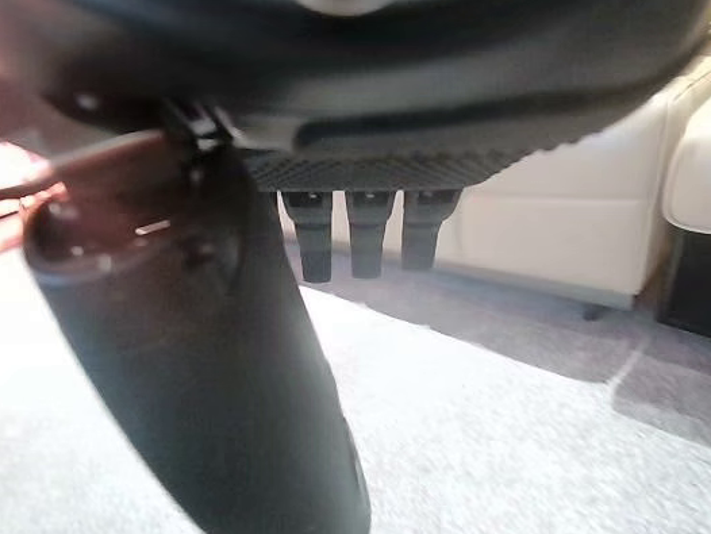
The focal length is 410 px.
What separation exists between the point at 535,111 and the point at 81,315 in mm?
68

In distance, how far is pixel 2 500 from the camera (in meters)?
0.586

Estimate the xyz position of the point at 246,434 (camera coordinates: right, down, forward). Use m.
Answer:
(-0.019, 0.030, 0.070)

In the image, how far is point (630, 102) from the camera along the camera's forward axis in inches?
2.26

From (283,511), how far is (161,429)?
0.030 meters

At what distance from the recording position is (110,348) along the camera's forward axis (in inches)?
2.33

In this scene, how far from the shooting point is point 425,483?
48.7 cm

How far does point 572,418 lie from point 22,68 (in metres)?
0.626

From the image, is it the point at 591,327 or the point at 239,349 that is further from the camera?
the point at 591,327

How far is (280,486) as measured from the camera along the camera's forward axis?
0.246 ft

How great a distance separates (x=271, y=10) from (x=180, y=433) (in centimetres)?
6.4

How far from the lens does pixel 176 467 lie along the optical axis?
0.230ft

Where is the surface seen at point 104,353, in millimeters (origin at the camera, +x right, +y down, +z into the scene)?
(-38, 13, 59)

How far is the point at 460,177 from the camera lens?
0.076 metres

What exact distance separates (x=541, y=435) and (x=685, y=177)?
34.3 cm

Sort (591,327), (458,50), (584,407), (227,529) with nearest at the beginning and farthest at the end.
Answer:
(458,50) → (227,529) → (584,407) → (591,327)

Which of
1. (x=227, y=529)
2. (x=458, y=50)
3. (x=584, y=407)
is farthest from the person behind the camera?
(x=584, y=407)

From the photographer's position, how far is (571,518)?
1.370ft

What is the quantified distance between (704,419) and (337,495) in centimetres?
60.3

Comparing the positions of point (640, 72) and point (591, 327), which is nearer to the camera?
point (640, 72)

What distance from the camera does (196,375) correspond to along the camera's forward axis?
63mm

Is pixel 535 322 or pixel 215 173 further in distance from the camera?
pixel 535 322

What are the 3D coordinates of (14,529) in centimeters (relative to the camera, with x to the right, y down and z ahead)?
(-50.1, 38.4, 53.3)
